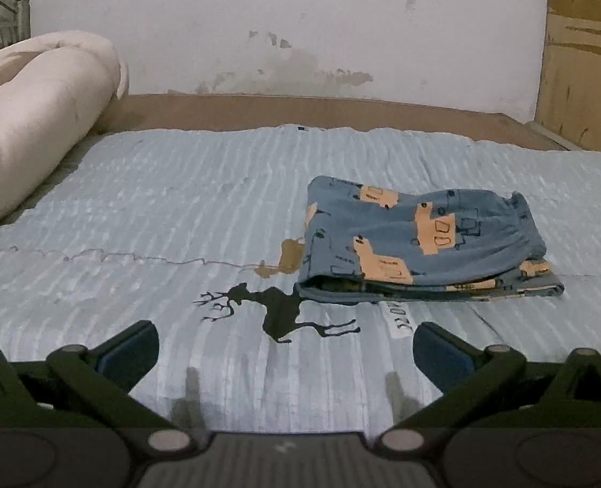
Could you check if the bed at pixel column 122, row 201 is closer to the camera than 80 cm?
Yes
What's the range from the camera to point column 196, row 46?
I'd say 140.4 cm.
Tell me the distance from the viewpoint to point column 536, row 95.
Point column 536, row 95 sits about 141.2 cm away.
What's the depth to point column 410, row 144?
Approximately 67.2 cm.
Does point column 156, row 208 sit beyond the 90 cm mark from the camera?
No
